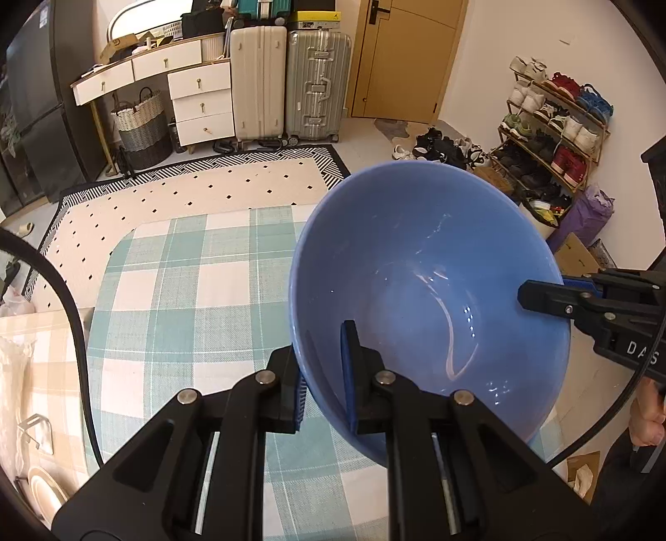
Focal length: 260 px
The 3D distance between the spot at column 287, row 144 and the spot at column 496, row 133 comes to 181 centimetres.
Out of the spot at column 496, row 133 and the spot at column 225, row 336, the one further from the camera is the spot at column 496, row 133.
Depth-wise, of the spot at column 303, row 282 and the spot at column 403, row 113, the nearer is the spot at column 303, row 282.
Depth-wise, of the spot at column 305, row 155 and the spot at column 150, row 353, the nearer is the spot at column 150, row 353.
In the real scene, the spot at column 303, row 282 and the spot at column 225, row 336 are separated by 29 centimetres, point to point.
